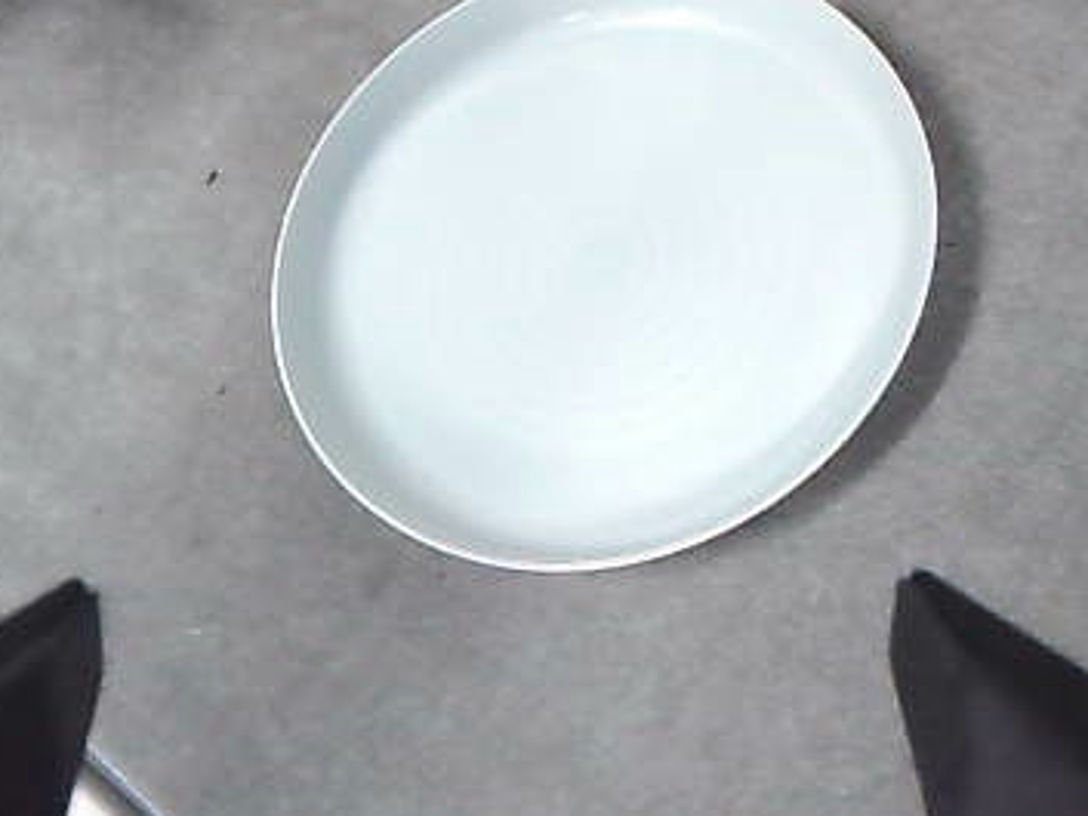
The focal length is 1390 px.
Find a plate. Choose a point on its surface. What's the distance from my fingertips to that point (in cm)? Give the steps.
Where the fingertips would meet: at (507, 621), depth ≈ 12.3 cm
Plate: at (605, 254), depth ≈ 38.9 cm
Ahead = object depth − fingertip depth = 38.9 − 12.3 = 26.6 cm
Right of the fingertips ≈ 3.0 cm
Down from the fingertips ≈ -3.9 cm
Distance = √(ahead² + right² + down²) = √(26.6² + 3.0² + (-3.9)²) = 27.1 cm
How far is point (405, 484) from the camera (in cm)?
37.5
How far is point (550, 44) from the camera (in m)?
0.425
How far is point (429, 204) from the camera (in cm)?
41.6
